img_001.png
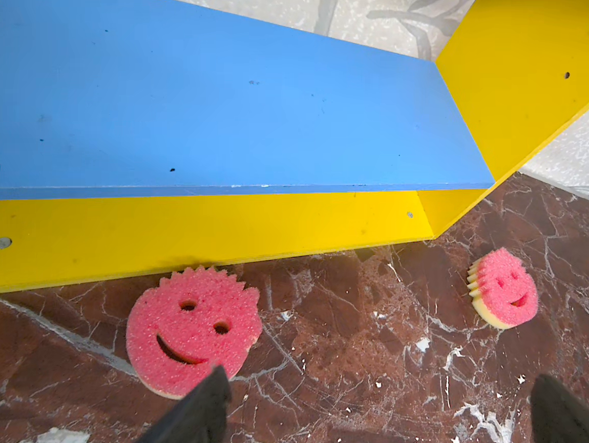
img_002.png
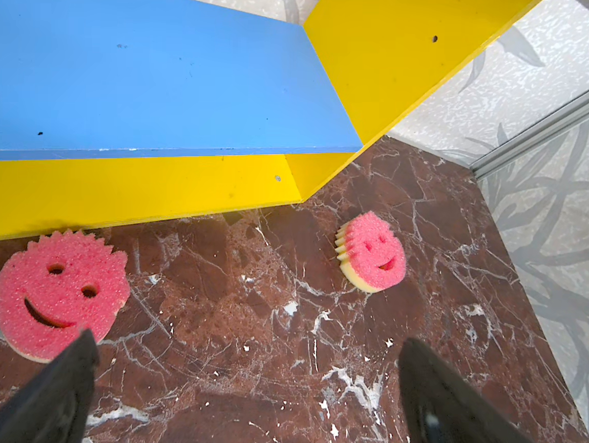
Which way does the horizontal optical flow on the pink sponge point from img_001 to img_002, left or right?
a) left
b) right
a
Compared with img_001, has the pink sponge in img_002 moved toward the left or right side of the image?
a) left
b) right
a
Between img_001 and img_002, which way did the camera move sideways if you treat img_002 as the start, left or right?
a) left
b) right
a
